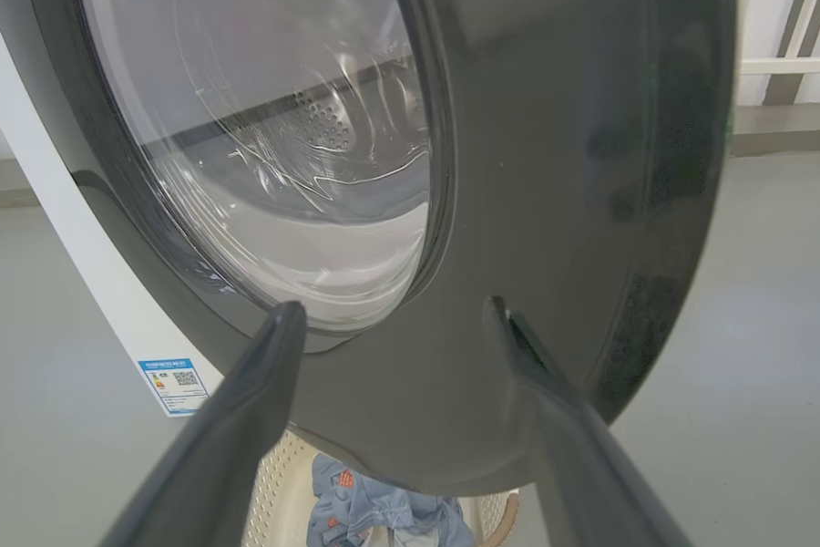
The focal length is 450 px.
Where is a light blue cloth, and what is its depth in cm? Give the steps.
Location: (369, 505)
Edge pixels: (312, 508), (464, 521)
Size in the image = sqrt((464 - 312)^2 + (521 - 508)^2) = 153 px
Actual size ≈ 15.0 cm
Distance from the camera = focal length * actual size / size in the image = 450 * 15.0 / 153 = 44.1 cm
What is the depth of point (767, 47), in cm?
124.5
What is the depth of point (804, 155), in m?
1.219
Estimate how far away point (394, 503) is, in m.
0.404
